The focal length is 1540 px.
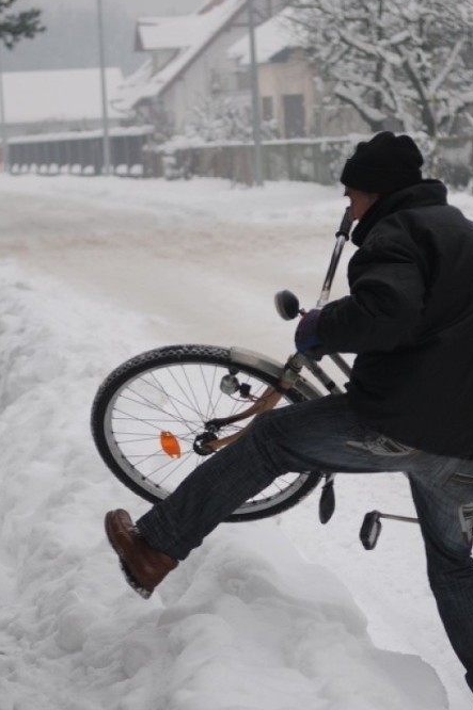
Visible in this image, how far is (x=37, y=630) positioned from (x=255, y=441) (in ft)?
4.18

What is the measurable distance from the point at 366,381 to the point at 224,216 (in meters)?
26.3

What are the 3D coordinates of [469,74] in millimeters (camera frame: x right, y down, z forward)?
(5243, -6322, 34819)

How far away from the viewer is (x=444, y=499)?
4.46 meters

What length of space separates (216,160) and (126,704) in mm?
46136

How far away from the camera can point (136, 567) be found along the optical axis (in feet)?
15.1

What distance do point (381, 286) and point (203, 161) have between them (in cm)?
4776

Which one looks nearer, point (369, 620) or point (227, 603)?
point (227, 603)

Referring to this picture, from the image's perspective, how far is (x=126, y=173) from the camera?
69649 mm

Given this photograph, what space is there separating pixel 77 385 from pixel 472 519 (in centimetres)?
436

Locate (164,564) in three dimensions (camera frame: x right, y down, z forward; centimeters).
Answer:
(-22, 63, 461)

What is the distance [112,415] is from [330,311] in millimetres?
1893

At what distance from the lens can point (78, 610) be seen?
5123 millimetres

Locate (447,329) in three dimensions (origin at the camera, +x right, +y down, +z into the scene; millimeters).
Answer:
(586, -70, 4246)

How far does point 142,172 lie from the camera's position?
63147 mm

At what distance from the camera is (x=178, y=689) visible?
3880mm

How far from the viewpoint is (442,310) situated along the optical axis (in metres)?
4.23

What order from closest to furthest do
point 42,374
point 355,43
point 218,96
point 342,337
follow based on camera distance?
point 342,337 → point 42,374 → point 355,43 → point 218,96

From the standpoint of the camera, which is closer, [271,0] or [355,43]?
[355,43]

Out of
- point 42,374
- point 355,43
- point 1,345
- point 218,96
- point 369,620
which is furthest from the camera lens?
point 218,96

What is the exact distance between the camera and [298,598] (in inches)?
178

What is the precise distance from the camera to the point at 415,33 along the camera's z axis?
3273 cm

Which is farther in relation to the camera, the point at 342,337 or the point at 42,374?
the point at 42,374
